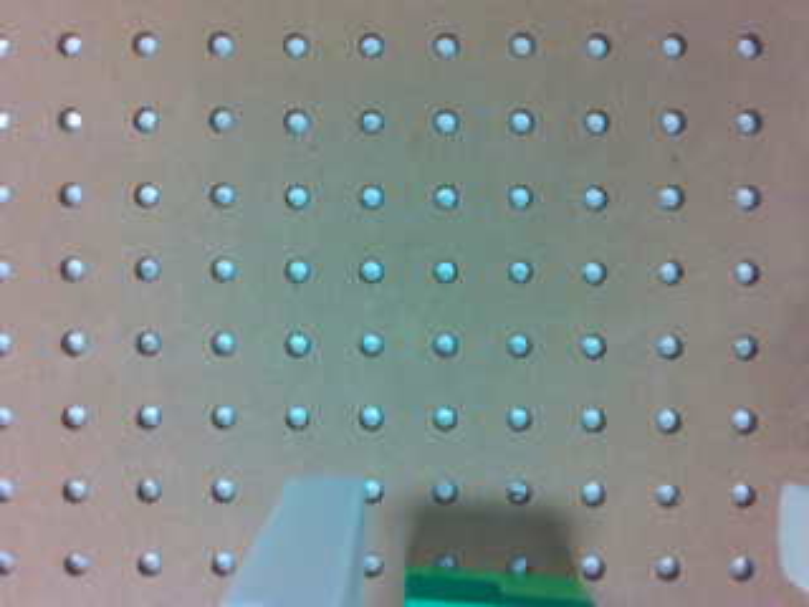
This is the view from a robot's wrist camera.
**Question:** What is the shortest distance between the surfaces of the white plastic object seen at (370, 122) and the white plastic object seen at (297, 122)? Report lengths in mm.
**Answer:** ~18 millimetres

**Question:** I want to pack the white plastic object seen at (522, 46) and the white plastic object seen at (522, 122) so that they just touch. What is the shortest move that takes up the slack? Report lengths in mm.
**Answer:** ~18 millimetres

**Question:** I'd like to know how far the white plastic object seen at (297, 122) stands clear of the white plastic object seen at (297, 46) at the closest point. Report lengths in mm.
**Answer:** ~18 millimetres

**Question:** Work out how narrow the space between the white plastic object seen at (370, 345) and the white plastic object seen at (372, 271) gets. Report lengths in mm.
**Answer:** ~18 millimetres

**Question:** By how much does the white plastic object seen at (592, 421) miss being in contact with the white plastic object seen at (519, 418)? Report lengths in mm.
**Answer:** ~18 millimetres

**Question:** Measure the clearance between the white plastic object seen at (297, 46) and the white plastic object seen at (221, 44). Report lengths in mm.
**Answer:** ~18 millimetres

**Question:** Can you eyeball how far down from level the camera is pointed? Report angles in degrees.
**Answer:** ~88°

